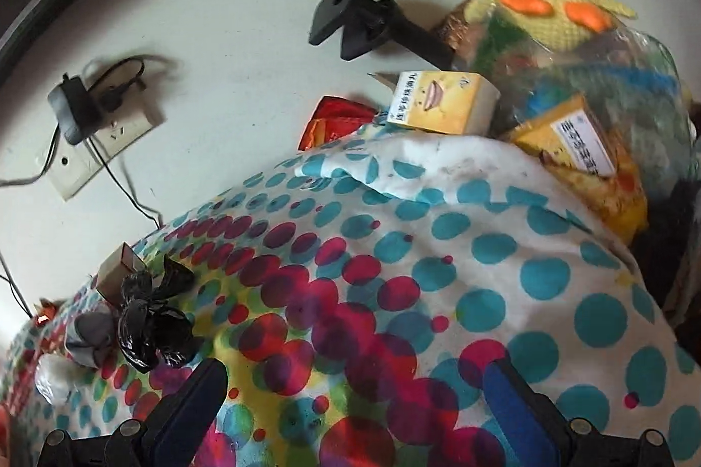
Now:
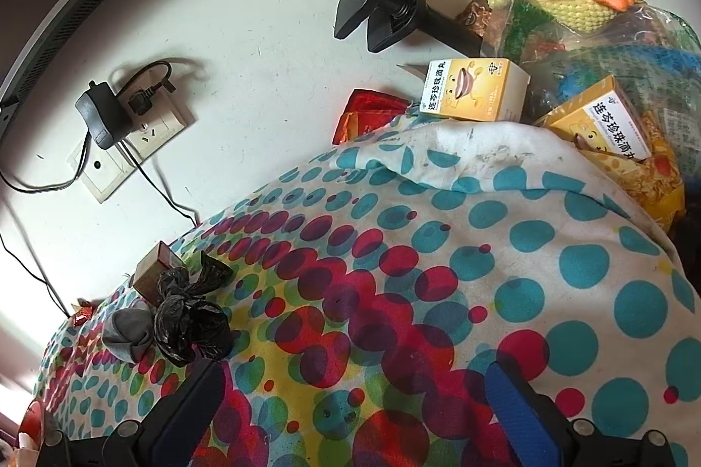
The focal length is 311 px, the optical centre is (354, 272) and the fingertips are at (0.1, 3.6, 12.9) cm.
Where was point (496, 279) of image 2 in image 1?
[458, 290]
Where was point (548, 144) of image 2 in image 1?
[514, 160]
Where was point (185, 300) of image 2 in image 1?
[149, 305]
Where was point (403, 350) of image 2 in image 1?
[366, 358]
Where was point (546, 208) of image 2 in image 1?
[509, 221]
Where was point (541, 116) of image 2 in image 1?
[508, 130]
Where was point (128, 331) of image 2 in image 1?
[90, 334]
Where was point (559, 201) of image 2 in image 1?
[522, 215]
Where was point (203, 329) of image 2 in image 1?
[166, 334]
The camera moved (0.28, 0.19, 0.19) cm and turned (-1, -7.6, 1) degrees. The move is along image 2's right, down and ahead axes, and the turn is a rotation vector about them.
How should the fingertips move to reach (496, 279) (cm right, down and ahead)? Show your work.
In image 1: (458, 290)
Lens distortion: too large to triangulate
Estimated depth: about 14.4 cm
Right of the camera: about 7.1 cm
Down from the camera: about 0.4 cm
From the fingertips = (right, down, depth) - fingertips = (7.1, 0.4, 14.4) - (0.1, 3.6, 12.9) = (7.0, -3.2, 1.5) cm
If I closed now, would that point be between the fingertips? no
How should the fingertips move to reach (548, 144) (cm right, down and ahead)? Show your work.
In image 1: (514, 160)
Lens distortion: too large to triangulate
Estimated depth: about 14.6 cm
Right of the camera: about 11.4 cm
Down from the camera: about -7.5 cm
From the fingertips = (right, down, depth) - fingertips = (11.4, -7.5, 14.6) - (0.1, 3.6, 12.9) = (11.3, -11.1, 1.7) cm
If I closed now, would that point be between the fingertips? no
